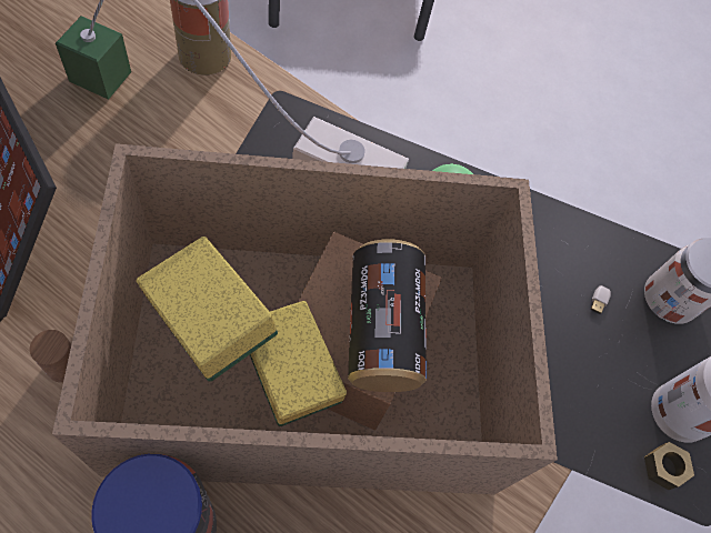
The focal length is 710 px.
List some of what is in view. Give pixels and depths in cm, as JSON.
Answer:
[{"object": "cylinder", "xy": [51, 353], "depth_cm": 65.9}, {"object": "plug", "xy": [600, 299], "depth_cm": 80.2}, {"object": "sponge", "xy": [208, 308], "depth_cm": 58.7}, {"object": "nut", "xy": [679, 463], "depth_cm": 72.7}]

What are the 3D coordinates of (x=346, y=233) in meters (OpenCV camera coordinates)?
(-0.010, -0.035, 0.748)

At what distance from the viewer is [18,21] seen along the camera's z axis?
2.952 feet

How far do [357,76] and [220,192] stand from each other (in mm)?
1183

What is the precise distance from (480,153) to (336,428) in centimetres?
114.4

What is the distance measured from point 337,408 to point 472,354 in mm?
163

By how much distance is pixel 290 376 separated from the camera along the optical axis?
0.599 metres

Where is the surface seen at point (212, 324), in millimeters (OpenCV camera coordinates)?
(-116, 47, 578)

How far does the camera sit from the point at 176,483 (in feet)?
1.757

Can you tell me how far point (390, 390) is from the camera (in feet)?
2.035

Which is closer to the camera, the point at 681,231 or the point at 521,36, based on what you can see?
the point at 681,231

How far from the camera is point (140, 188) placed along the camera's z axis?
2.227 feet

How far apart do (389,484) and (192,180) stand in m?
0.340

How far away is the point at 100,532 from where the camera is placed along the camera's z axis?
51.5 cm

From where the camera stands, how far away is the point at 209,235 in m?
0.760

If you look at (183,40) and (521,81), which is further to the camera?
(521,81)

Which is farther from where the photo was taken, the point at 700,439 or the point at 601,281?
the point at 601,281

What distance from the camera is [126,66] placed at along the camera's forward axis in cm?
86.3
